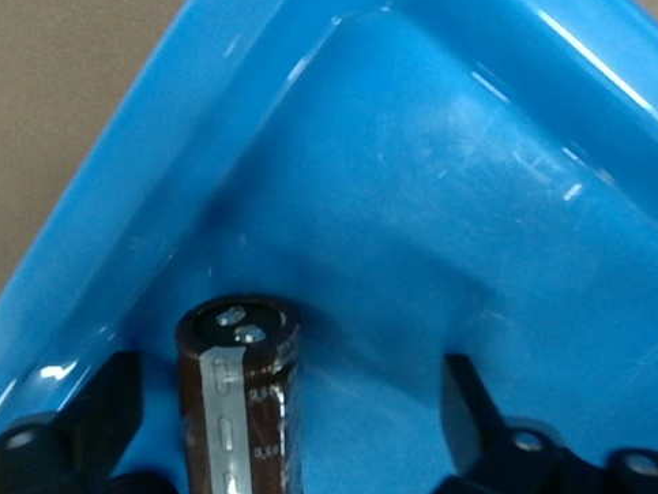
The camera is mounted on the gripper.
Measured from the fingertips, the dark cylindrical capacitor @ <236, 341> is 5.4 cm away.
